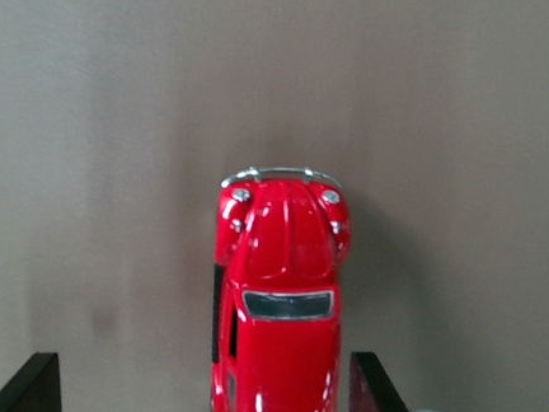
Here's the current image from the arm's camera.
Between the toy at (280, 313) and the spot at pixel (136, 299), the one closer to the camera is the toy at (280, 313).
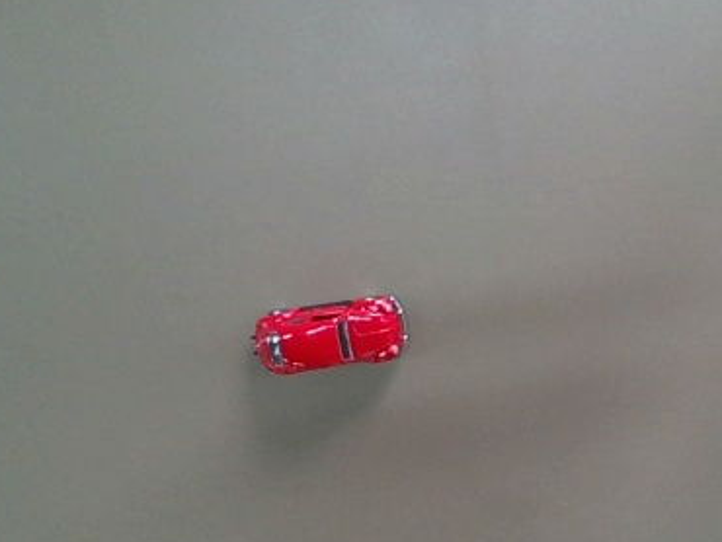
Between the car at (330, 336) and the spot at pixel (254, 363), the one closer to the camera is the car at (330, 336).
